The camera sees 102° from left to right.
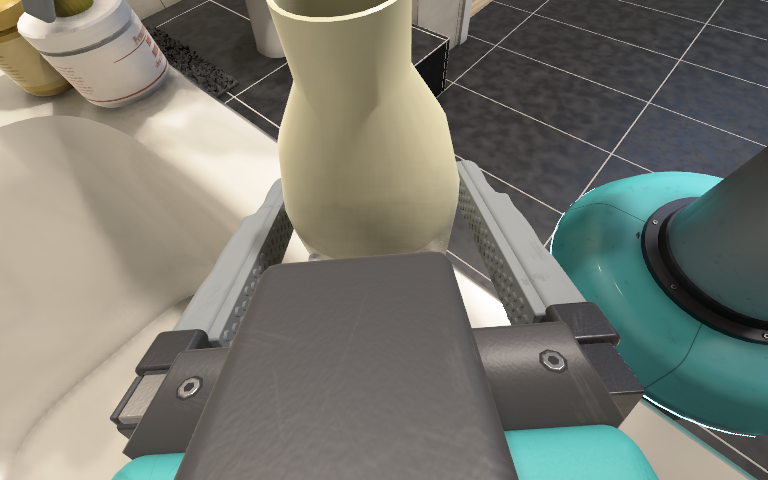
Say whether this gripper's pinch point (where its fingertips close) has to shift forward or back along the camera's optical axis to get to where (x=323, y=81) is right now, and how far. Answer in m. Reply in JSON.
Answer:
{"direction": "back", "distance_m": 0.098}

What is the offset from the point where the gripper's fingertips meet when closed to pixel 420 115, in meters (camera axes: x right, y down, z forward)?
(0.014, -0.003, -0.084)

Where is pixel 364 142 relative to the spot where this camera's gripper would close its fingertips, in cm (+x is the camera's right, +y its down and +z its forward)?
(0.0, 0.6, -8.9)

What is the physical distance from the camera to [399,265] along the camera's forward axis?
49mm

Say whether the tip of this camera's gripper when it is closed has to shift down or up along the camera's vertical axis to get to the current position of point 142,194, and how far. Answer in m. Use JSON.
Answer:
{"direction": "up", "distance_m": 0.036}

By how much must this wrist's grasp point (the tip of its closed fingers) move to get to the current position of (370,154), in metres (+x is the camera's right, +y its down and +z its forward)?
(0.001, 0.008, -0.087)

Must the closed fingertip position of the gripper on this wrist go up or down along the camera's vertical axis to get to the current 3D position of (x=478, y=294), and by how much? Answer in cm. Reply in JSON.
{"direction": "down", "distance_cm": 6.6}

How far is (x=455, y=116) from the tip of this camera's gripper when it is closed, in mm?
1065

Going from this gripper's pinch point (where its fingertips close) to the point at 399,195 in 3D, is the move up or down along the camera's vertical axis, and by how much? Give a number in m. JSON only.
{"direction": "down", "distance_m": 0.018}

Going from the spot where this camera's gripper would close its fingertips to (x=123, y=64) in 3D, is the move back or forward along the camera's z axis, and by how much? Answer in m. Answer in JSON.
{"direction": "forward", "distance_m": 0.145}

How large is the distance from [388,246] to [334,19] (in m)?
0.06

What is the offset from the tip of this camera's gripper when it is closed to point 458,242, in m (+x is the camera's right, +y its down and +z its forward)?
(0.211, 0.037, 0.706)

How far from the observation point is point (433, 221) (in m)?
0.10

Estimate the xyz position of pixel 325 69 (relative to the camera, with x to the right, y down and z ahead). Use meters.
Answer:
(-0.012, -0.035, 0.065)

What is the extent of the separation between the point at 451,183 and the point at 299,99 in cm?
5.2

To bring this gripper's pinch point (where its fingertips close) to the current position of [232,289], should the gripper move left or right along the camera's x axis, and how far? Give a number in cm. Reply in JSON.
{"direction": "left", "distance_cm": 4.2}

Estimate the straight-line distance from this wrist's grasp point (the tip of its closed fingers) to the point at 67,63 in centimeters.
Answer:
34.6

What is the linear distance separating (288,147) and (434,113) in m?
0.04

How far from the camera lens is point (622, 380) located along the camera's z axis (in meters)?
0.06

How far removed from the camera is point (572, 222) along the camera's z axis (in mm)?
465
